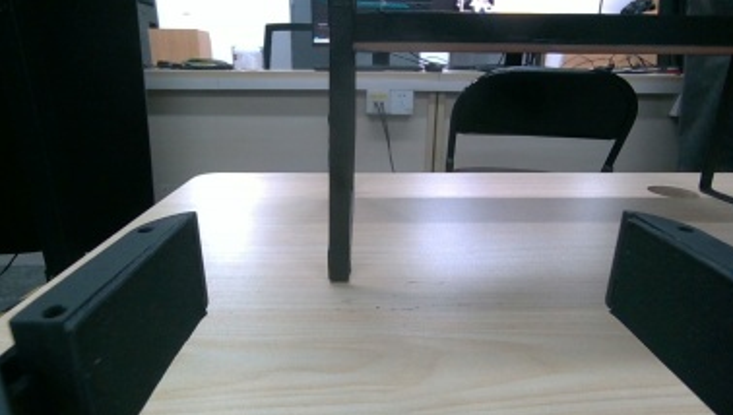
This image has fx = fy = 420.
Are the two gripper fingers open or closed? The gripper fingers are open, with a wide gap between them.
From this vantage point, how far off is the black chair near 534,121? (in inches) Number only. 40.1
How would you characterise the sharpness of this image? The image is somewhat soft and lacks fine detail.
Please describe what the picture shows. The picture shows a light wood-grain table with a black frame standing on it, two dark gripper fingers in the foreground, and a black chair in front of a cluttered counter in the background.
